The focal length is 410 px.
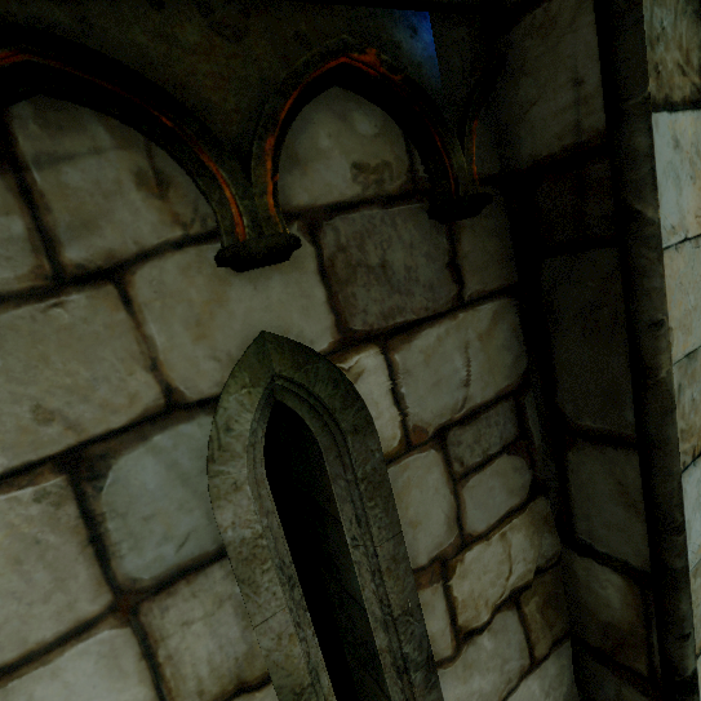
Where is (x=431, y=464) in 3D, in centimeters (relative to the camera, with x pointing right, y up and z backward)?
(21, -29, -107)

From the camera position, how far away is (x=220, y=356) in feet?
2.54

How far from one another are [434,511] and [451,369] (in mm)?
371

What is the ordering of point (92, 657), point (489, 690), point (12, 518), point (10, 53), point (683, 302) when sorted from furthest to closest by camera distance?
point (489, 690) → point (683, 302) → point (92, 657) → point (12, 518) → point (10, 53)

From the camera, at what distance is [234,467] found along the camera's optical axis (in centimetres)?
79

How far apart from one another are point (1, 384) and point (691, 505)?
1.64 m

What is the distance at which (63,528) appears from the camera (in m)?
0.66

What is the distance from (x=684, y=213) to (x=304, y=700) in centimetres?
147

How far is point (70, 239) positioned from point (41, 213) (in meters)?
0.05

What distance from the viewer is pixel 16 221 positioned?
2.00 feet

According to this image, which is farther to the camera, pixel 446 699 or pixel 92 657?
pixel 446 699

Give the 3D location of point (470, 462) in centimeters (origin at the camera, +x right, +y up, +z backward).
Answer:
(33, -31, -113)

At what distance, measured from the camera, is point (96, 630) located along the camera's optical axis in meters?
0.70

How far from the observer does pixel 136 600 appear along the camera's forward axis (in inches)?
28.9

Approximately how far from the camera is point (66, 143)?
2.08 ft

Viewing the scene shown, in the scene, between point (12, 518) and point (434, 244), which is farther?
point (434, 244)

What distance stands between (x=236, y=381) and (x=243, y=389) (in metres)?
0.02

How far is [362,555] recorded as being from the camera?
3.31 ft

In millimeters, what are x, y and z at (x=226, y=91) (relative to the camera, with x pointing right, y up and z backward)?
(-218, 456, -721)

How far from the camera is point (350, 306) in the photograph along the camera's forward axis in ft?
2.98

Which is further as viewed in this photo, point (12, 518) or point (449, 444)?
point (449, 444)

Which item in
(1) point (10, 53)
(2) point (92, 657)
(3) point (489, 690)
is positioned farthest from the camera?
(3) point (489, 690)

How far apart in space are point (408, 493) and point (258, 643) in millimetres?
455
